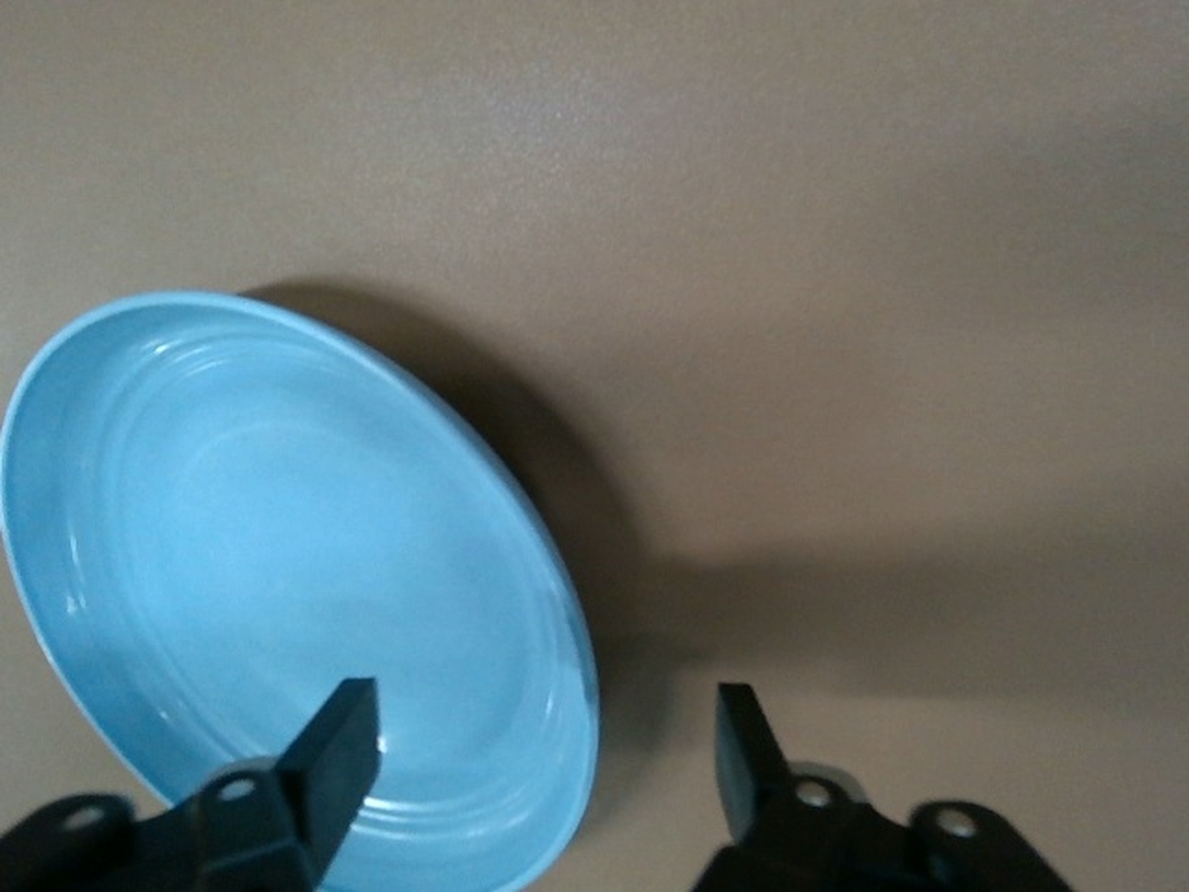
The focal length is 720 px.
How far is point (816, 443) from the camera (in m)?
0.157
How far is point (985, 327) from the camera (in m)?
0.138
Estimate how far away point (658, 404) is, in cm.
16.5
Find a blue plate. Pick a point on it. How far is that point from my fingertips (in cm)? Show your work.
Where the fingertips would meet: pixel (551, 710), depth ≈ 16.4 cm
Blue plate: pixel (253, 519), depth ≈ 21.5 cm
Ahead = object depth - fingertip depth = 21.5 - 16.4 = 5.1 cm
Right of the fingertips ≈ -9.3 cm
Down from the fingertips ≈ -3.9 cm
Total distance = √(ahead² + right² + down²) = √(5.1² + (-9.3)² + (-3.9)²) = 11.3 cm
